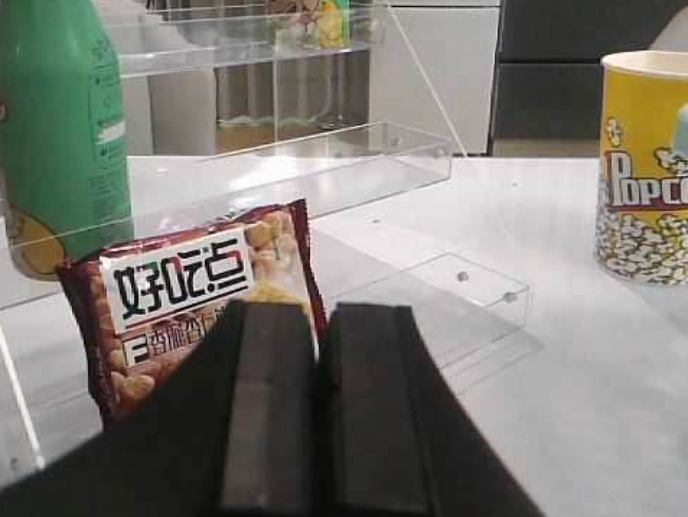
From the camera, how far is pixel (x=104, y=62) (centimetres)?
I'd say 34.5 centimetres.
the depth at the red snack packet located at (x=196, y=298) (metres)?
It's 0.365 metres away.
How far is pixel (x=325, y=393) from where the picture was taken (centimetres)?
Estimated at 9.5 centimetres.
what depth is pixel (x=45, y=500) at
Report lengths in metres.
The camera is 0.067 metres from pixel (x=45, y=500).
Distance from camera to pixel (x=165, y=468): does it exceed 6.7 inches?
No.
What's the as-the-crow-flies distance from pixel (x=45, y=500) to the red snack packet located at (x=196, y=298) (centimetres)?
Roughly 30.1 centimetres.
